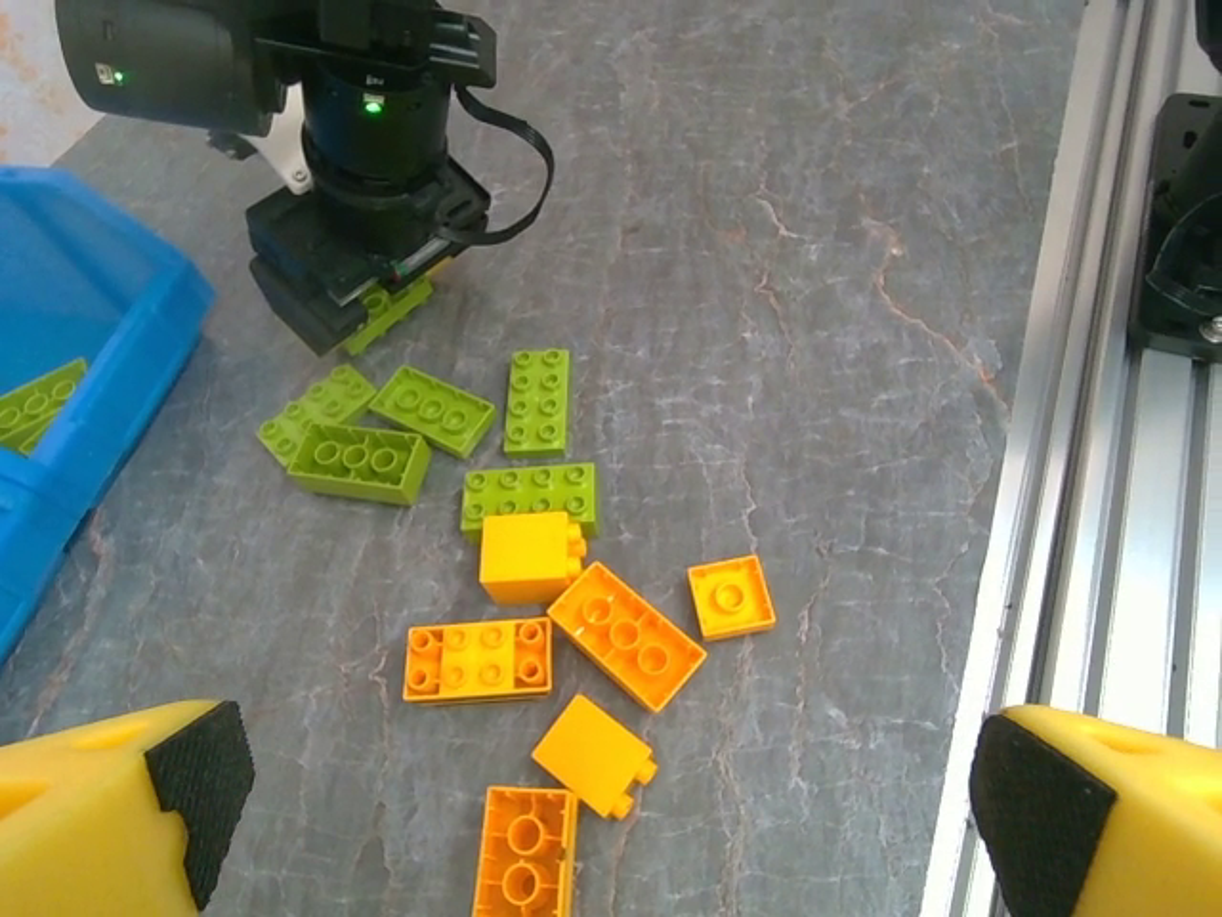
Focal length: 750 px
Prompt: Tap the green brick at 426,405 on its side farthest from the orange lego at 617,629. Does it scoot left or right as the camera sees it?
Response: right

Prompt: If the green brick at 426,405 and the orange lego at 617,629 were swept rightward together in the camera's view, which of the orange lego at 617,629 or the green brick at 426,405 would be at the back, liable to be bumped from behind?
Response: the green brick

